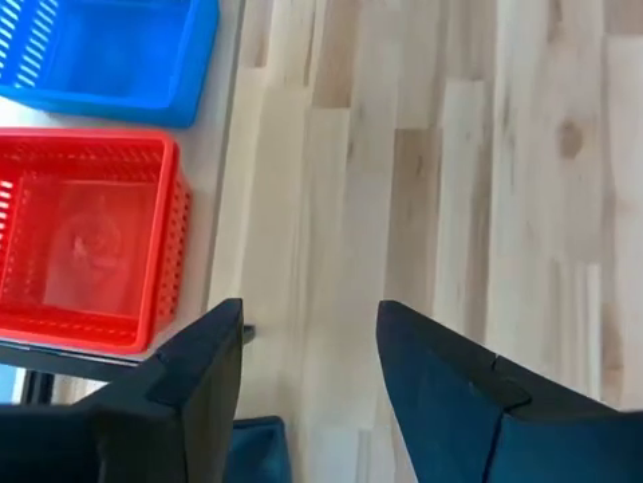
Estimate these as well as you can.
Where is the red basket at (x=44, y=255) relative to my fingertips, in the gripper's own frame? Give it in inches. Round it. 7 in to the left, 2 in down, 7 in forward
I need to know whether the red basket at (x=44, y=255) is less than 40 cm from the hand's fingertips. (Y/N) Y
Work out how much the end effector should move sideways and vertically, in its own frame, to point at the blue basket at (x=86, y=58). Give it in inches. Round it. 6 in to the left, 3 in up
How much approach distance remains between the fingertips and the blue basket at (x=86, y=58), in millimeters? 253 mm
